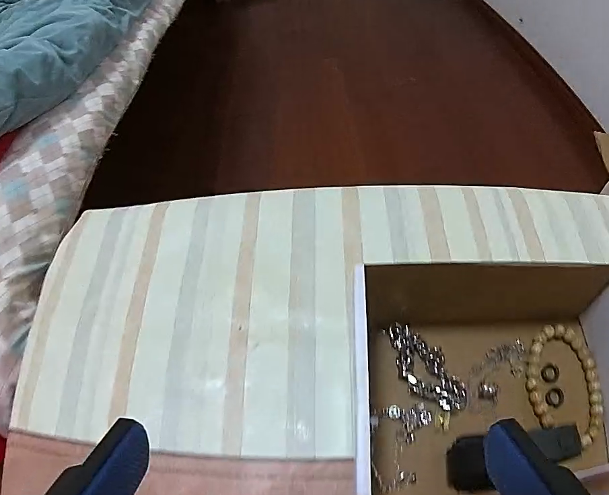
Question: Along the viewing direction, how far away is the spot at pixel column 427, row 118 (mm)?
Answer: 1119 mm

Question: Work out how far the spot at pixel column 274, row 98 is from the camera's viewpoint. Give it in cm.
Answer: 121.7 cm

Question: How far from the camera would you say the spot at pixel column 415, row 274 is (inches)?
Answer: 8.6 in

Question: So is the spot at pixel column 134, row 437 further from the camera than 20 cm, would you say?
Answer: No

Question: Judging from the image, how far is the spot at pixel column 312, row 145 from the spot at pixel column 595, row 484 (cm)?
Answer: 98.8 cm

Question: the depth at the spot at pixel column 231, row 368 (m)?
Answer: 0.259 m

